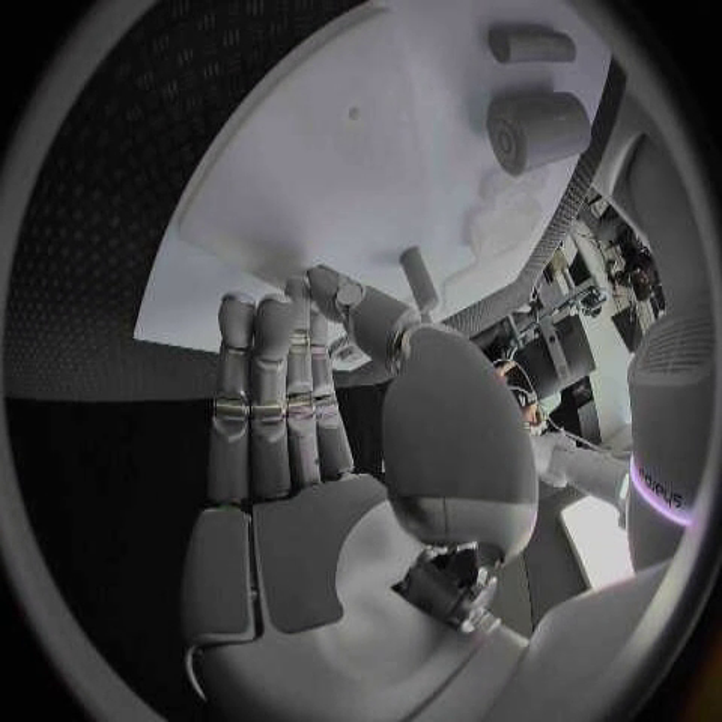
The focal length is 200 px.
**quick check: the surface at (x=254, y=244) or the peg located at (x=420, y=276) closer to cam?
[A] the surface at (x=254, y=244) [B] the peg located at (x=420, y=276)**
A

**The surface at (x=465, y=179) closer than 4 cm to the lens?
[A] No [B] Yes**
A

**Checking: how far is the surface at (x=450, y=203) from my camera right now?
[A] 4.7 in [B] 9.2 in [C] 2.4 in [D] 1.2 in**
A

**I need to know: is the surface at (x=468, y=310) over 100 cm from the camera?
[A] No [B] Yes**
A

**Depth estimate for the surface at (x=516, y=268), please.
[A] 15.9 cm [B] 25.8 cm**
B

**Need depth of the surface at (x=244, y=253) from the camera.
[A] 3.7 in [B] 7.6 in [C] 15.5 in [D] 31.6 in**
A

